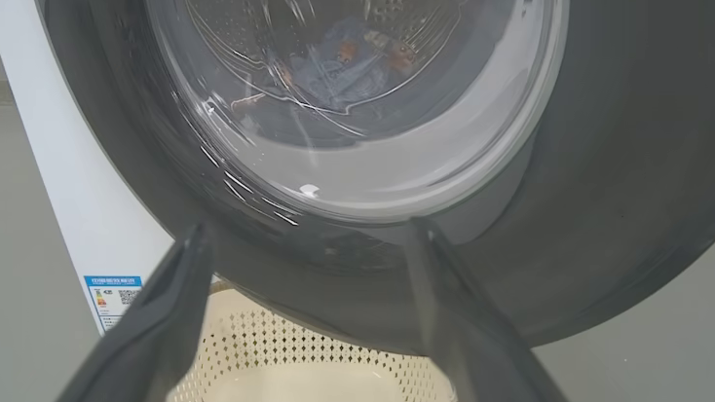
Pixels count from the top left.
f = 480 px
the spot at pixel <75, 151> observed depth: 44 cm
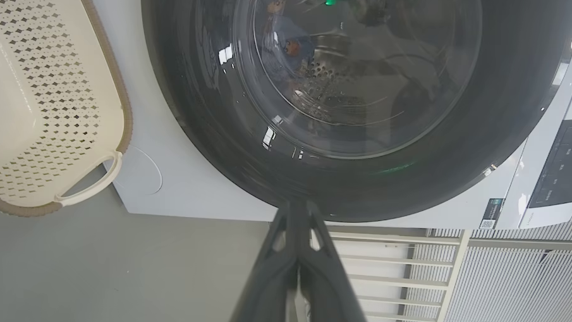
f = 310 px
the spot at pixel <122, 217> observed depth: 66 cm
